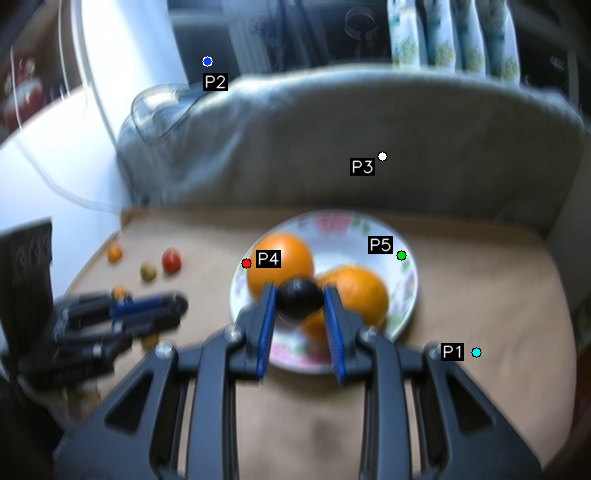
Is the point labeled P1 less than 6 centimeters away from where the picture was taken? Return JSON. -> {"answer": false}
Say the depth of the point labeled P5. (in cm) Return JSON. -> {"answer_cm": 20.4}
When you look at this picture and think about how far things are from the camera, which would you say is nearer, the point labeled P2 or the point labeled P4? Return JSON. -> {"answer": "point labeled P4"}
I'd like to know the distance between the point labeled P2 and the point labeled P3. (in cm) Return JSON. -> {"answer_cm": 93.8}
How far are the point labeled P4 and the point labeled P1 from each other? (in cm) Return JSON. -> {"answer_cm": 25.1}
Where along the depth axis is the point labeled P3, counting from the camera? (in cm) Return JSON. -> {"answer_cm": 22.2}
